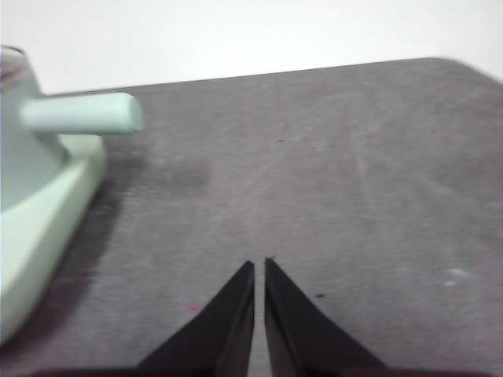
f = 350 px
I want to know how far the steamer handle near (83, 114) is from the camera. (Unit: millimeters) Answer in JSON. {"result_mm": 259}
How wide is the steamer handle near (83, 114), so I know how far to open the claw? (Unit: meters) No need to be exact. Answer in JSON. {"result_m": 0.03}
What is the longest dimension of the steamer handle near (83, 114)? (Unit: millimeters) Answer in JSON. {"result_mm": 88}
